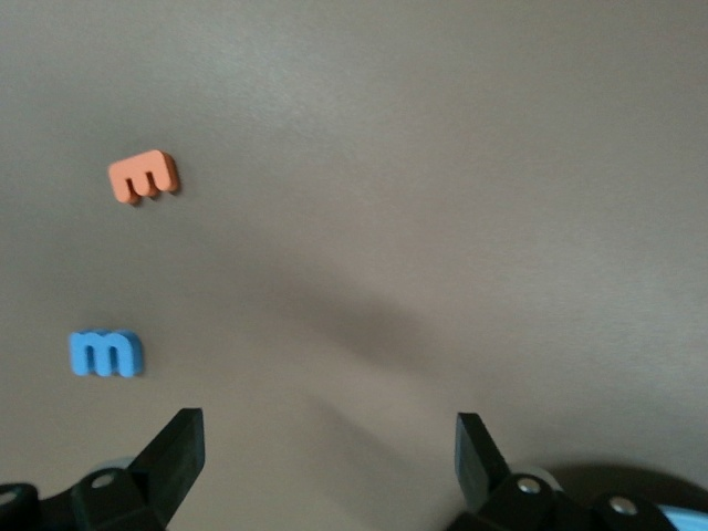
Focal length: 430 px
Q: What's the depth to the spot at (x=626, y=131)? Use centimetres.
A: 18.9 centimetres
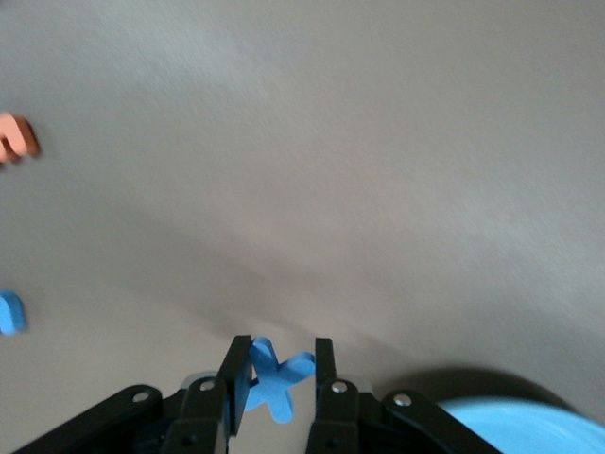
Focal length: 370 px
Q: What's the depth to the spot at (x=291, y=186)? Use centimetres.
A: 19.1 centimetres
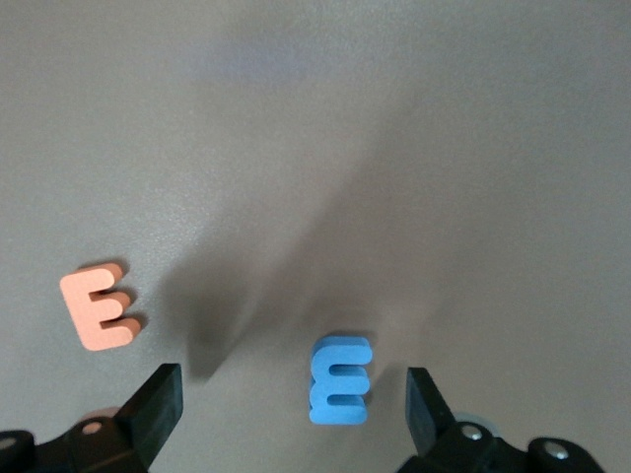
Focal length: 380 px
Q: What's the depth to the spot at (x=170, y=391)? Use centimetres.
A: 14.0 centimetres
